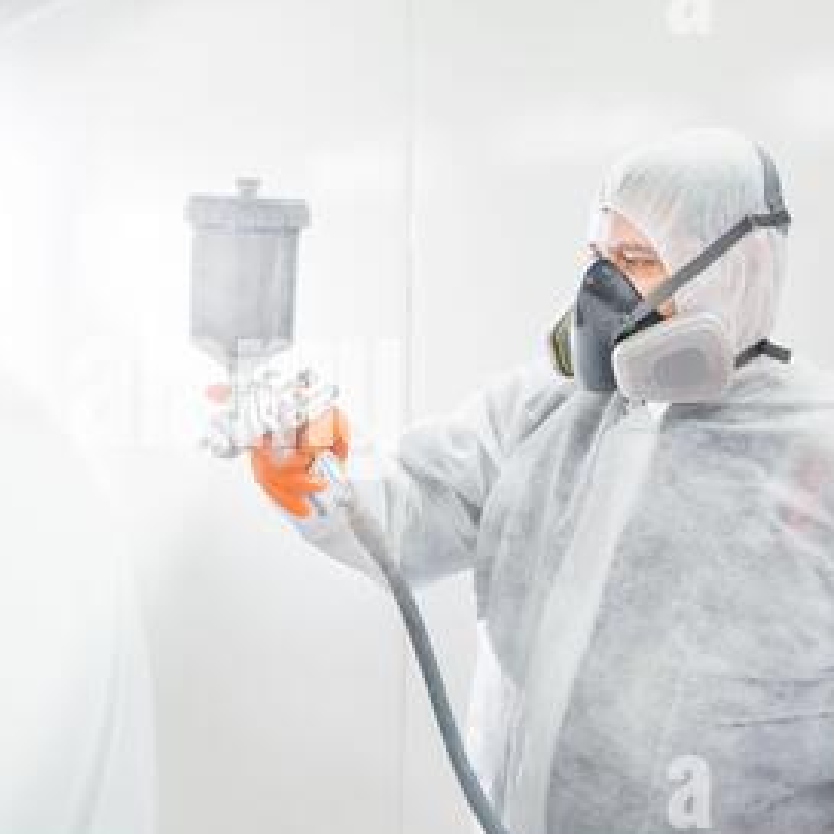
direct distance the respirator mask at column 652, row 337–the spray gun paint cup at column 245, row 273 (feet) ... 1.3
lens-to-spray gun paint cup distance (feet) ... 4.9
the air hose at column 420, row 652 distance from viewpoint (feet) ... 4.9
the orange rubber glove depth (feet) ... 4.7
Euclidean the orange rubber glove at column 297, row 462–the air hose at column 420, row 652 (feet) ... 0.7
